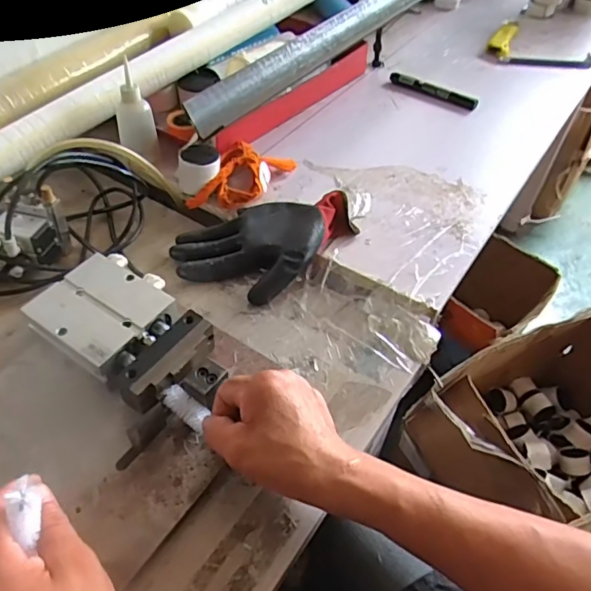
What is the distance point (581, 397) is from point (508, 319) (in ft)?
0.780

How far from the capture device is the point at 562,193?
5.619 feet

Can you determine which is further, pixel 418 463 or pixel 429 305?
pixel 418 463

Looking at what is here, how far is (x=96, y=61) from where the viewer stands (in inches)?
27.96

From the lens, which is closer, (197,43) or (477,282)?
(197,43)

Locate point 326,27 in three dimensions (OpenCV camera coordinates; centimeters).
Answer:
(4.5, -40.8, 79.8)

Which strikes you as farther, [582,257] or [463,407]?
[582,257]

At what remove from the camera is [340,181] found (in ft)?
2.206

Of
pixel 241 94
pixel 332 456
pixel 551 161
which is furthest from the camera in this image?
pixel 551 161

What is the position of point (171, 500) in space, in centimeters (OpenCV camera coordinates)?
(-9.6, 15.9, 39.8)

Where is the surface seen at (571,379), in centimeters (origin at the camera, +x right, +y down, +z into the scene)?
(62.6, 19.1, 123.9)

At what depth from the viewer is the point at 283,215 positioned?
595 mm

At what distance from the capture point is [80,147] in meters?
0.550

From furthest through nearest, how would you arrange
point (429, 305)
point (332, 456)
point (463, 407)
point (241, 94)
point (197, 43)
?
point (463, 407)
point (197, 43)
point (241, 94)
point (429, 305)
point (332, 456)

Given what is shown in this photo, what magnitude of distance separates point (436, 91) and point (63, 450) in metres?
0.731

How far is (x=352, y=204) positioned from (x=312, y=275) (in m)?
0.127

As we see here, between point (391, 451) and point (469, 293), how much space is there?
1.727 feet

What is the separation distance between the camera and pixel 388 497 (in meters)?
0.342

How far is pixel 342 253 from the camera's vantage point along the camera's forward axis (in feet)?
1.915

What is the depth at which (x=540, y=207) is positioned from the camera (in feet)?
5.787

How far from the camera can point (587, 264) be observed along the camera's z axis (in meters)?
1.734

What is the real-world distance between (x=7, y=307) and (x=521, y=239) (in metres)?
1.632

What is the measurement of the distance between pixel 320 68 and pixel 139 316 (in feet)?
1.657
